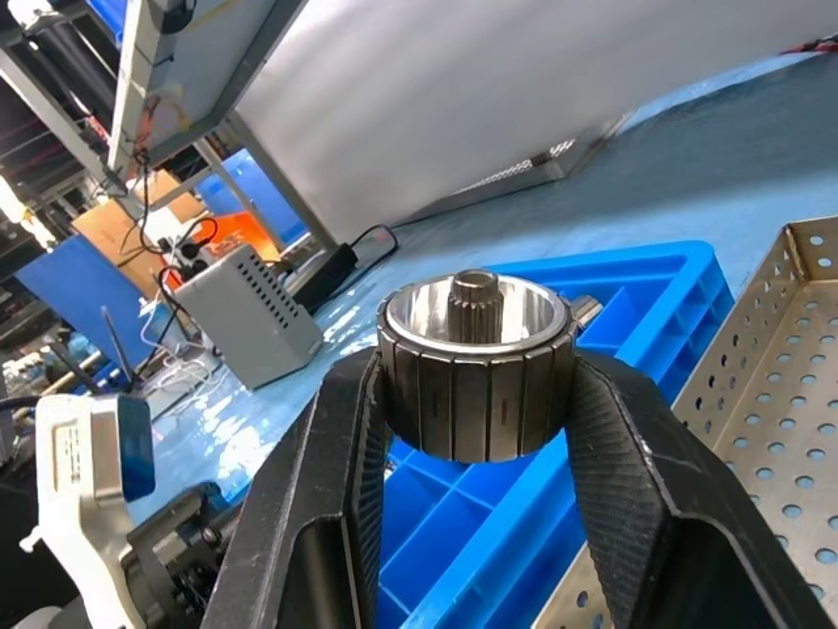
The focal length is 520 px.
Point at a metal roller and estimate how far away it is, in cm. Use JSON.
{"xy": [479, 363], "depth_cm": 7.7}
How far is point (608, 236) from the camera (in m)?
0.50
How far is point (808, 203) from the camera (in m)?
0.36
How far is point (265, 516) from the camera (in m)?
0.06
